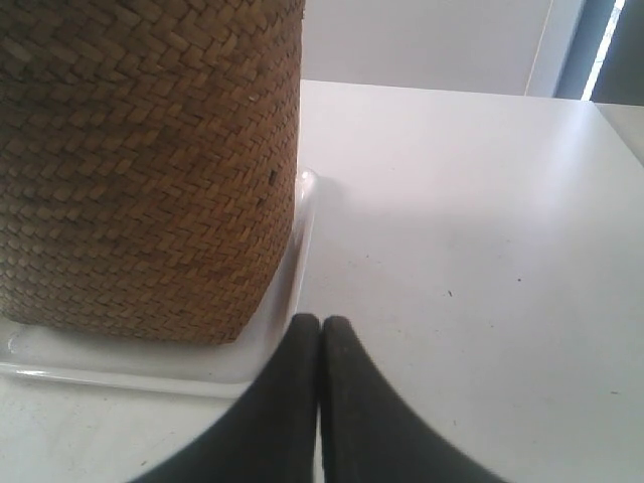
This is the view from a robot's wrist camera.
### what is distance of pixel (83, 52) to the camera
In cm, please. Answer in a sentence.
The estimated depth of pixel (83, 52) from the camera is 18.1 cm.

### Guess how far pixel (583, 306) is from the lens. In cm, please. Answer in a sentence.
Pixel (583, 306) sits 34.1 cm from the camera.

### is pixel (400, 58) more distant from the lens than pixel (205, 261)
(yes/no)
Yes

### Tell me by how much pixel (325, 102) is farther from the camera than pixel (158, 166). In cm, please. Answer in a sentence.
Seen from the camera, pixel (325, 102) lies further off than pixel (158, 166) by about 42.4 cm.

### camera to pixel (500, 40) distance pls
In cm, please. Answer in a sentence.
In this image, the depth of pixel (500, 40) is roughly 69.8 cm.

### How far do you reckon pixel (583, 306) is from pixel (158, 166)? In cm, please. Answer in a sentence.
Between pixel (583, 306) and pixel (158, 166), the distance is 29.0 cm.

